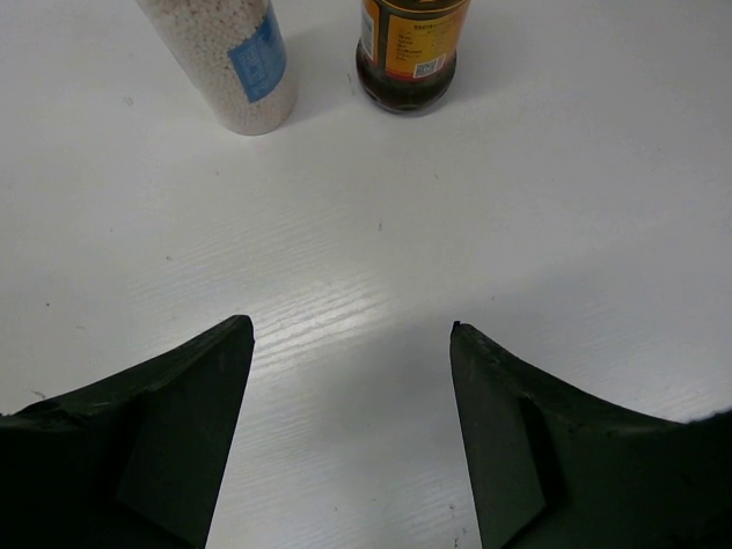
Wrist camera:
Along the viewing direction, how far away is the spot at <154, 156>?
30.7 cm

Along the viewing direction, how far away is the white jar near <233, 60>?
23.0 cm

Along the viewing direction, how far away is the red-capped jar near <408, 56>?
24.9 cm

